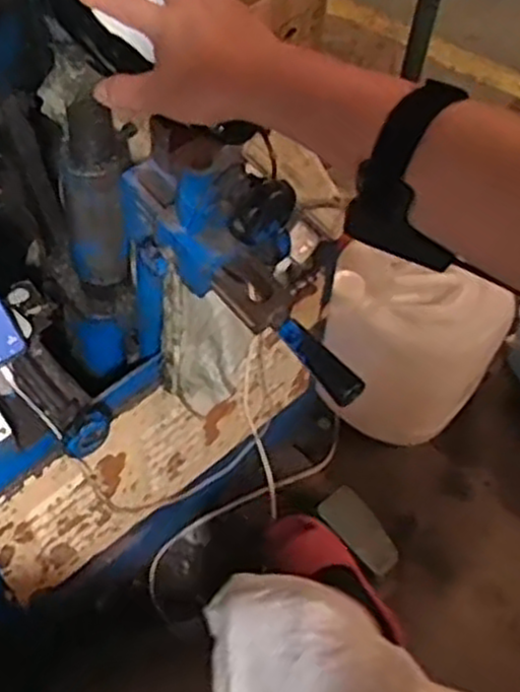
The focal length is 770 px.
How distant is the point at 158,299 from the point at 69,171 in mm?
201

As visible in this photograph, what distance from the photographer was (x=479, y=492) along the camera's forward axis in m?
1.532

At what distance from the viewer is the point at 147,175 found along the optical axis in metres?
0.703

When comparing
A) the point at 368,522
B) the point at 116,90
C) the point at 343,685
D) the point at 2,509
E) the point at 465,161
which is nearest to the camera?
the point at 465,161

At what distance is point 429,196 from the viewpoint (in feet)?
1.394

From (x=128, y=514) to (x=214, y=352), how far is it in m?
0.323

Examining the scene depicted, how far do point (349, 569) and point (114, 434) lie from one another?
45.6cm

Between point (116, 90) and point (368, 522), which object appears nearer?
point (116, 90)

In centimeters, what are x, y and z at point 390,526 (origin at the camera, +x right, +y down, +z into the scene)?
(22.3, 31.6, 149.5)

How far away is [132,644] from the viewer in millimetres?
1300

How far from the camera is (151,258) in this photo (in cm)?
66.1

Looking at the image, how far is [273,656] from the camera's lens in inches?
26.74

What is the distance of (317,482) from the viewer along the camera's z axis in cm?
148.0

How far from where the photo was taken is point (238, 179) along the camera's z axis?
0.617 meters

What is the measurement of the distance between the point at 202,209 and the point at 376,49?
6.918 ft

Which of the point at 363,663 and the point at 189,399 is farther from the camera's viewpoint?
the point at 189,399

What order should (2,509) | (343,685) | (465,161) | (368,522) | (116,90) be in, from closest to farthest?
(465,161) < (116,90) < (343,685) < (2,509) < (368,522)

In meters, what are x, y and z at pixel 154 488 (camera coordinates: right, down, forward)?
(-0.159, 0.203, 1.142)

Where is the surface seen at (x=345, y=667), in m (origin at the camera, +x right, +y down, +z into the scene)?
(0.060, 0.243, 0.644)

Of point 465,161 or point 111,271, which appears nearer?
point 465,161

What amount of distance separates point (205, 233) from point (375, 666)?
0.364 metres

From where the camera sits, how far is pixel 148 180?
2.309 ft

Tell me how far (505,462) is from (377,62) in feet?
4.857
